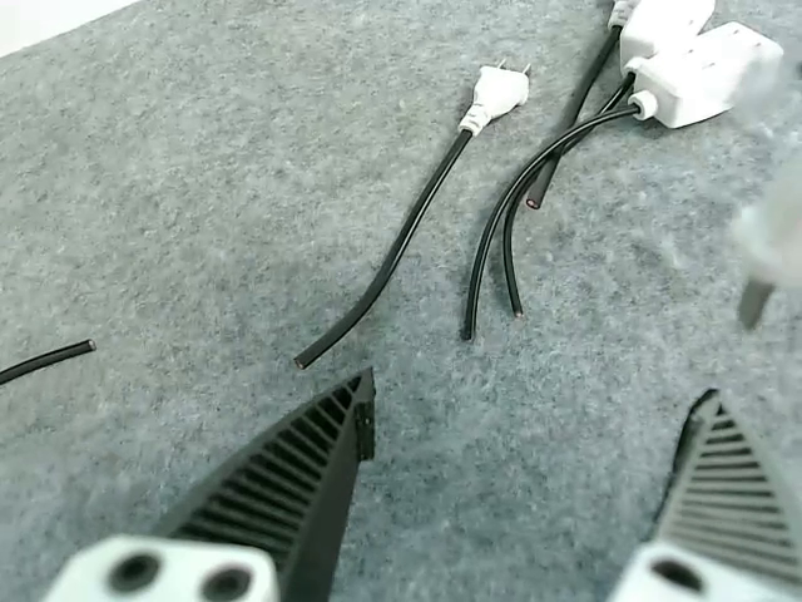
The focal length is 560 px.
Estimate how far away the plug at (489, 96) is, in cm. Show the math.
Actual size: about 2.0 cm
Edge pixels: (474, 90), (516, 106)
Size in the image = sqrt((516 - 474)^2 + (106 - 90)^2) = 45 px
Depth = focal length * actual size / size in the image = 560 * 2.0 / 45 = 24.9 cm
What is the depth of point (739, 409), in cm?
17.8
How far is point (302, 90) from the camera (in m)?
0.296
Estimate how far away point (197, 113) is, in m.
0.306
